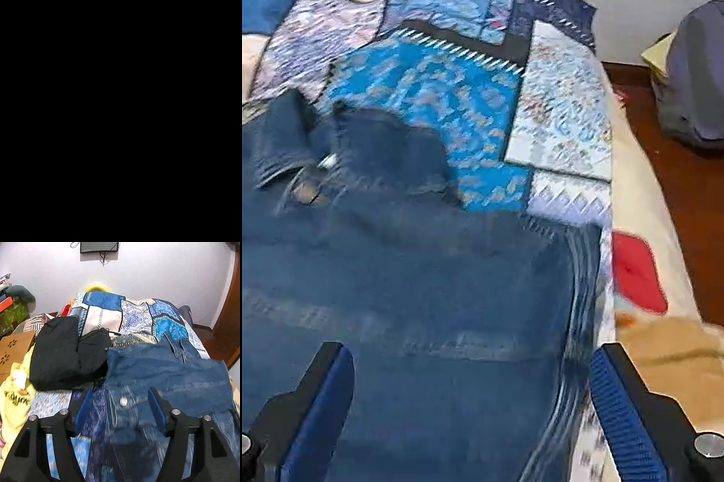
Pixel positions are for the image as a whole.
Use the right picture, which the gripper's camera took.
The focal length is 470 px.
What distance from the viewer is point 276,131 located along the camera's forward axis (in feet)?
1.217

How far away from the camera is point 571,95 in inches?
21.41

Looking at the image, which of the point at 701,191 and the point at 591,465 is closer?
the point at 591,465

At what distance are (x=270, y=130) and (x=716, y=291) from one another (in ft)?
3.131

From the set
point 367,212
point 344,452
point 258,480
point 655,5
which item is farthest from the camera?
point 655,5

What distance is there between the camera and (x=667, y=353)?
1.055 feet

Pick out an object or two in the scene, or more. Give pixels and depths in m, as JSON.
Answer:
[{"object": "grey backpack", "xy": [708, 78], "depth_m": 1.196}, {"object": "denim jacket", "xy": [344, 283], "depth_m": 0.301}]

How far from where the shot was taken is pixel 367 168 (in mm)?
377

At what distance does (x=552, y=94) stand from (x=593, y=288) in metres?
0.314

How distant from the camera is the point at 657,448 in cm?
7.4

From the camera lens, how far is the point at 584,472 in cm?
25.2

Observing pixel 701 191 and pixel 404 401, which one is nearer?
pixel 404 401

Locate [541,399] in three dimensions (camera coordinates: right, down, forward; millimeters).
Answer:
(34, 92, 259)

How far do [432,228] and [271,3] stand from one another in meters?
0.534

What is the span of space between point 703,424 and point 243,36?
0.718 m

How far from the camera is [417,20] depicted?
54.1cm

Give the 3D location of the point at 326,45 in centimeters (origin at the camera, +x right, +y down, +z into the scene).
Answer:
(-21.7, -27.4, 58.8)

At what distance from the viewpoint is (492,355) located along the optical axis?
0.278 metres
